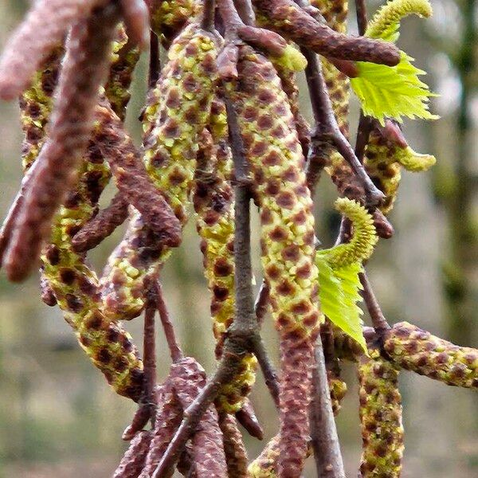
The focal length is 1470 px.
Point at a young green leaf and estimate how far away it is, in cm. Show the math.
Pixel: (346, 271)
Edges: (341, 328), (354, 201)
Size in pixels = sqrt((354 - 341)**2 + (328 - 201)**2) = 128 px
Actual size ~ 1.9 cm
Depth = focal length * actual size / size in pixels = 1470 * 1.9 / 128 = 21.8 cm
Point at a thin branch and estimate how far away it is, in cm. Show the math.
Pixel: (148, 365)
Edges: (129, 440), (153, 277)
Size in pixels = sqrt((153 - 129)**2 + (440 - 277)**2) = 165 px
Actual size ~ 2.4 cm
Depth = focal length * actual size / size in pixels = 1470 * 2.4 / 165 = 21.4 cm
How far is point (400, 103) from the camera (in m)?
0.23
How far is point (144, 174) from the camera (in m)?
0.17
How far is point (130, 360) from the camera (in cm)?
21.0
